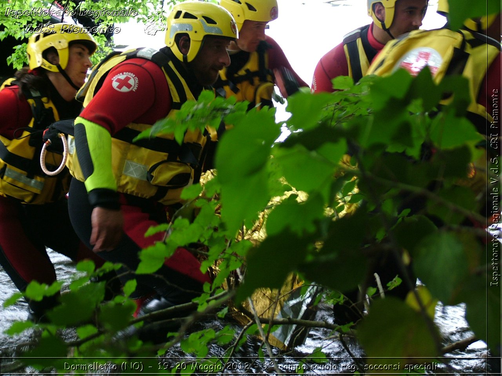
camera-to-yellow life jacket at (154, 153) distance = 2.37 meters.
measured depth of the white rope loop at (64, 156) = 2.65 meters.
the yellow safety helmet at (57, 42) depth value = 3.24 meters.
